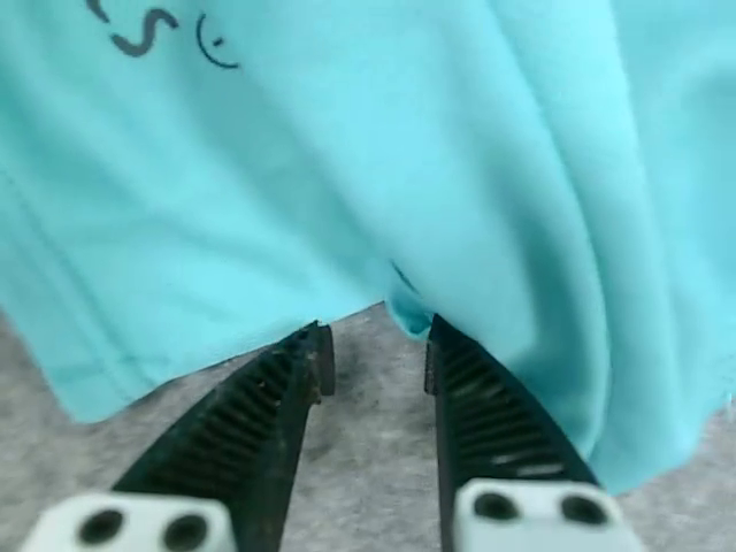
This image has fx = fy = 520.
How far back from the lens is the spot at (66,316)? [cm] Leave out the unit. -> 12.3
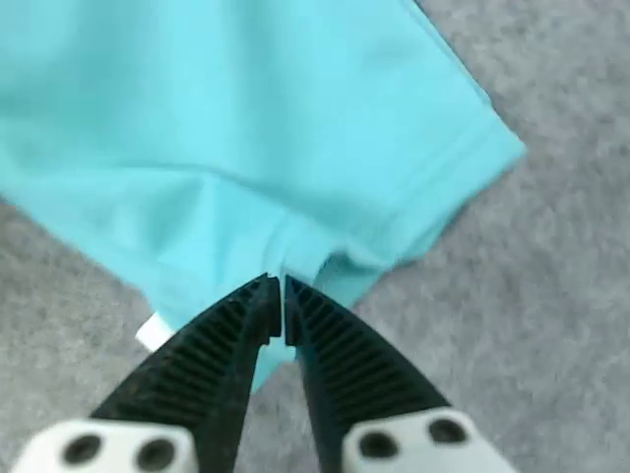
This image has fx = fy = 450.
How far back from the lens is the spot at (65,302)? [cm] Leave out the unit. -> 18.9
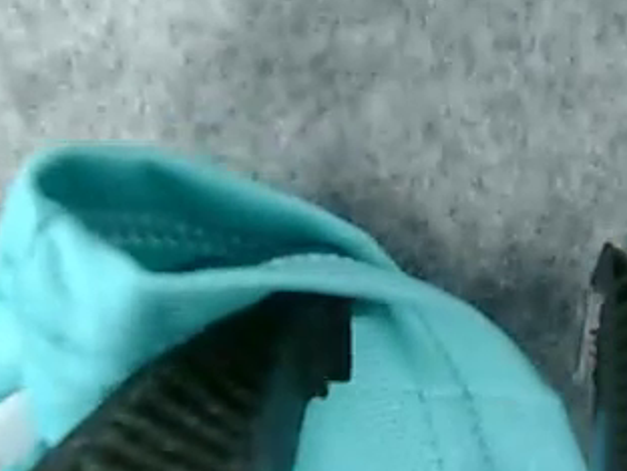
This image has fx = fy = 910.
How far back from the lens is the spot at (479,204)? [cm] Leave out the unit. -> 13.2
